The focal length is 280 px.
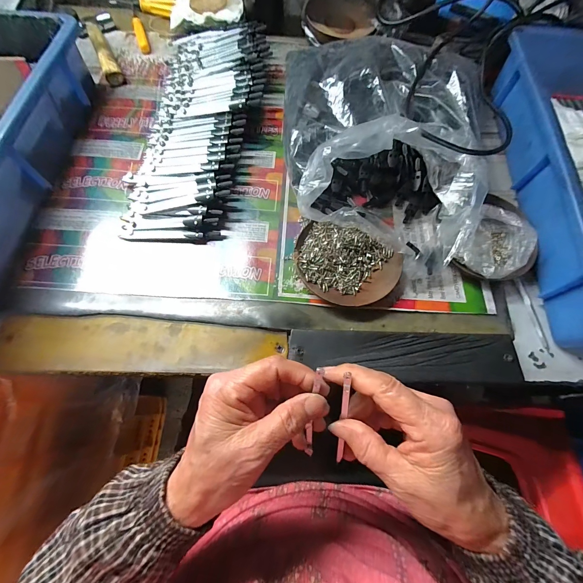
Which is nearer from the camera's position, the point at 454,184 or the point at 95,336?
the point at 95,336

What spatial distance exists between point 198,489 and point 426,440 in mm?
140

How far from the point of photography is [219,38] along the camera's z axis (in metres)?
0.42

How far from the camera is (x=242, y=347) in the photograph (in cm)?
28.6

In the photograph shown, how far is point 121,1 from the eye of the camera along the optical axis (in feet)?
1.61

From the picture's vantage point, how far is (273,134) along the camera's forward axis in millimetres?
398

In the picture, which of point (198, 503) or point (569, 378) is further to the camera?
point (569, 378)

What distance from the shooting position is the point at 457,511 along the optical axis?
0.548 ft

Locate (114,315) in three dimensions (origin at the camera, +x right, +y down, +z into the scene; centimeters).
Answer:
(-18.4, 2.5, 29.5)

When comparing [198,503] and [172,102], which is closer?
[198,503]

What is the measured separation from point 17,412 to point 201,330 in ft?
1.14

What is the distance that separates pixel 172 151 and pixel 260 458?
356mm

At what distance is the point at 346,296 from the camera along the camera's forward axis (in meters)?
0.30

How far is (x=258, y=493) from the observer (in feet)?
1.10

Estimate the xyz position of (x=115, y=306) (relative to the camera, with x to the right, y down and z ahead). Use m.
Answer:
(-0.184, 0.016, 0.296)

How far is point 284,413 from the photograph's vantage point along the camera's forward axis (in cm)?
18.8

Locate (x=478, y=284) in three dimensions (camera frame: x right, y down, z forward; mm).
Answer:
(211, -7, 320)

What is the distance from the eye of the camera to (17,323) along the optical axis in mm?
288

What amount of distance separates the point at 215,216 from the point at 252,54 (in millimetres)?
245

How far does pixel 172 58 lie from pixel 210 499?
0.58 meters

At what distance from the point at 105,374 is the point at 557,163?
512 millimetres

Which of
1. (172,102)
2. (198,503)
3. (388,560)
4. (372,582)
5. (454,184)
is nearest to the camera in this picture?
(198,503)

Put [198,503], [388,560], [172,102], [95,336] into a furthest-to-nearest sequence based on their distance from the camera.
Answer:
[172,102]
[95,336]
[388,560]
[198,503]
